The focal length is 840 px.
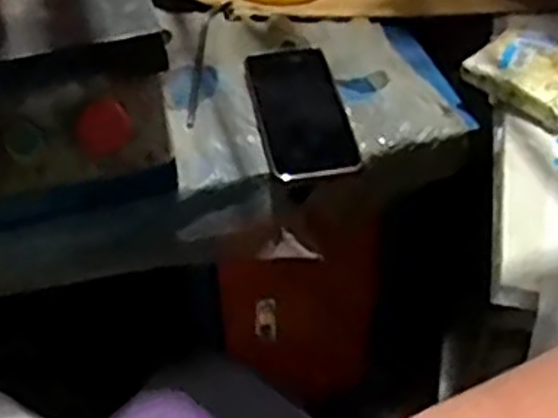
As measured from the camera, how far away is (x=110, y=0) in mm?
622

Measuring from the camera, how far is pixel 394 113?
0.771 meters

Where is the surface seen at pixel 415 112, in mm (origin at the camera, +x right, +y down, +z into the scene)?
(123, -88, 772)

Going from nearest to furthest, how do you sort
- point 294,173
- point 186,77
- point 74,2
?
point 74,2, point 294,173, point 186,77

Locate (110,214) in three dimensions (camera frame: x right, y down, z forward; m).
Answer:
(-0.146, 0.004, 0.720)

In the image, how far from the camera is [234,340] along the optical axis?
3.954 ft

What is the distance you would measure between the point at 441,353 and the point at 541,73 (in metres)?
0.462

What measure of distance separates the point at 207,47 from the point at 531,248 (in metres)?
0.382

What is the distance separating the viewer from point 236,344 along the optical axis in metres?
1.203

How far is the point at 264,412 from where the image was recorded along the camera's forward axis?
1.728ft

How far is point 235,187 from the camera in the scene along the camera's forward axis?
0.728 m

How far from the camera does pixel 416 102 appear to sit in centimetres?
77.6

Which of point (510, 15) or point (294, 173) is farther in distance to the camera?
point (510, 15)

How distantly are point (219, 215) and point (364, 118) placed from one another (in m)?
0.159

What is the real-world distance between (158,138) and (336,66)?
0.216m

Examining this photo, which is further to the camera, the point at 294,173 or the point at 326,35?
the point at 326,35

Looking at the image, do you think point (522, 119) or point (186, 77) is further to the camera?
point (186, 77)

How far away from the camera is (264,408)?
0.530m

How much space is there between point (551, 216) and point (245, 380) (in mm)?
280

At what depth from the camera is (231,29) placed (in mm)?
859

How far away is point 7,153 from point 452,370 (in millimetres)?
667

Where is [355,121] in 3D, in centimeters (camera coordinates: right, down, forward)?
(6.9, -7.9, 76.6)

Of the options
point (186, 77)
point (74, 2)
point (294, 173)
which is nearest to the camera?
point (74, 2)
